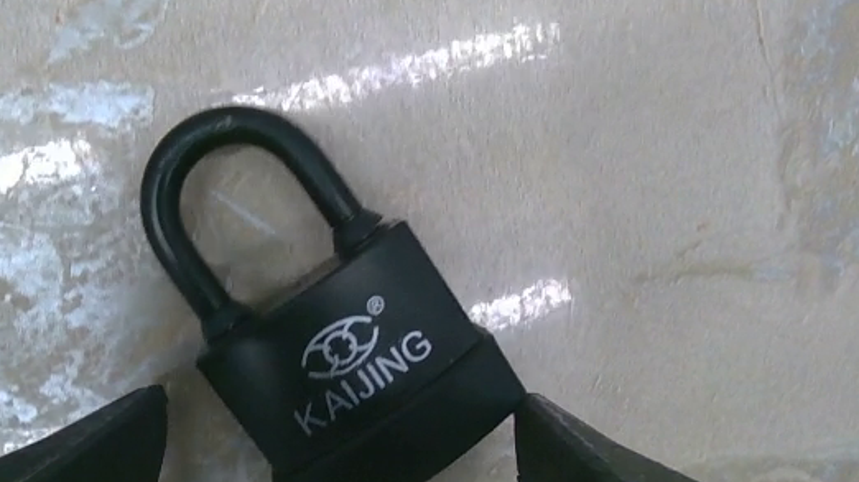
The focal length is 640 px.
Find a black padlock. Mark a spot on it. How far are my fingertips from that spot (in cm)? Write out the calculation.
Where the fingertips would meet: at (337, 404), depth ≈ 14.8 cm
Black padlock: at (364, 382), depth ≈ 13.0 cm
Forward = object depth - fingertip depth = 13.0 - 14.8 = -1.8 cm
Right of the fingertips ≈ 0.7 cm
Down from the fingertips ≈ -0.7 cm
Total distance = sqrt(forward^2 + right^2 + down^2) = sqrt((-1.8)^2 + 0.7^2 + (-0.7)^2) = 2.1 cm
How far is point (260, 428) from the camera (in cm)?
13.3
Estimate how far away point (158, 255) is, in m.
0.138
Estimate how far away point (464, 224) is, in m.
0.154
